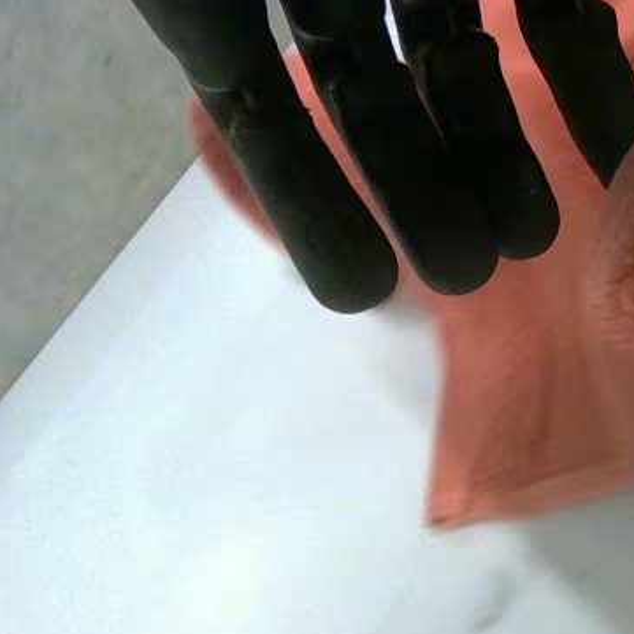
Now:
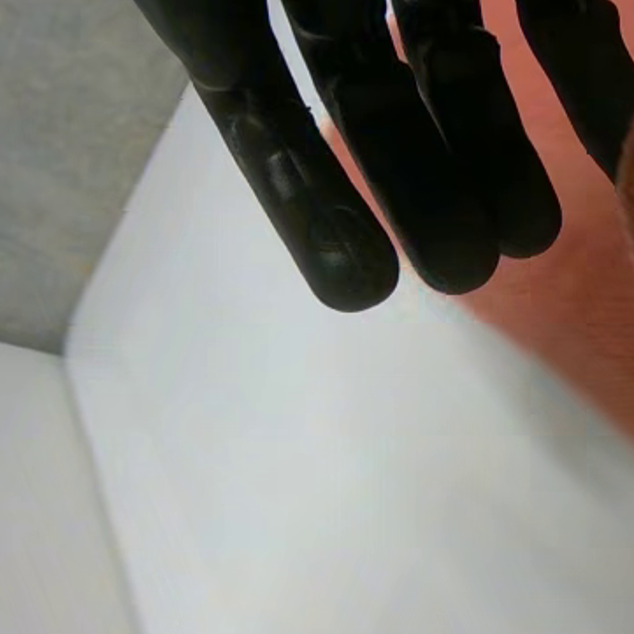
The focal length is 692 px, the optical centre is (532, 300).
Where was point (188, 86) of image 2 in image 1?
[154, 213]
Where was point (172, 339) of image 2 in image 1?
[64, 482]
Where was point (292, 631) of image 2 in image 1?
out of view
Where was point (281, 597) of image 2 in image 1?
out of view
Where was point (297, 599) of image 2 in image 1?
out of view
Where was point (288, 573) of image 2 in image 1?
out of view
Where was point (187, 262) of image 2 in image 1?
[101, 397]
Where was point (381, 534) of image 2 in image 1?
out of view
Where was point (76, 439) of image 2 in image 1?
out of view
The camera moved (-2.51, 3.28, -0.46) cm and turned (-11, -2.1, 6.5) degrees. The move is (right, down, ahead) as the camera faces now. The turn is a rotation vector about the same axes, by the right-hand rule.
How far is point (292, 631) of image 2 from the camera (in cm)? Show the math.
In image 1: out of view, so can't triangulate
Depth ≈ 26.2 cm
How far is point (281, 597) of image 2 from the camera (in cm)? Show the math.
In image 1: out of view, so can't triangulate
Depth ≈ 27.4 cm
